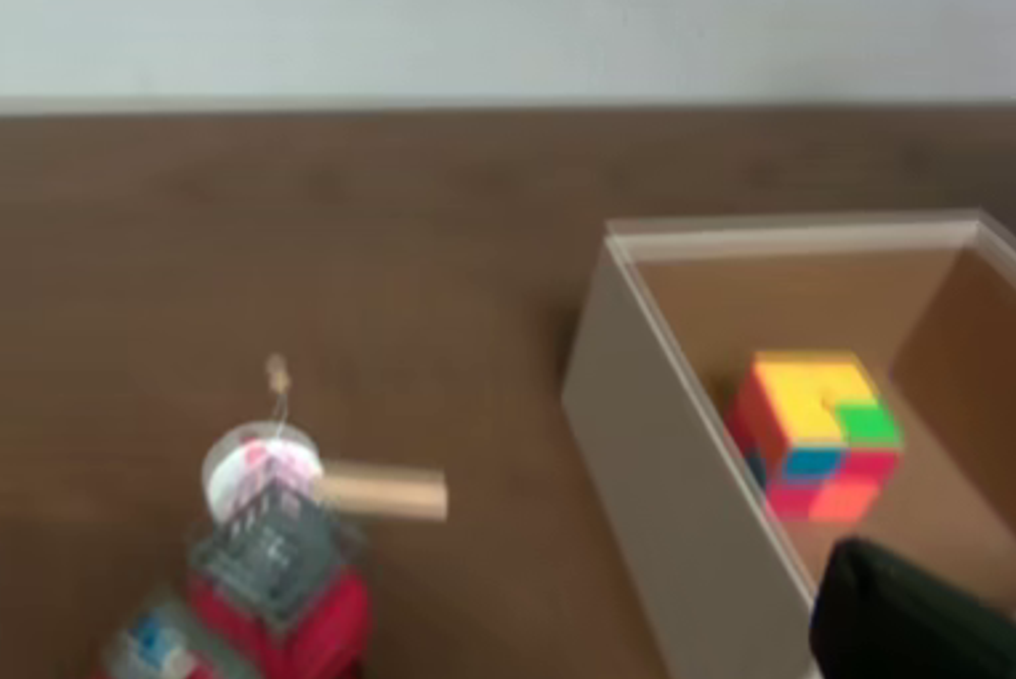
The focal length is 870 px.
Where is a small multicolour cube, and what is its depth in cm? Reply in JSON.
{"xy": [812, 424], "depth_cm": 35.2}
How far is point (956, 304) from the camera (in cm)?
40.5
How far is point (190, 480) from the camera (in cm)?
37.6
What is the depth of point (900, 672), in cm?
7.5
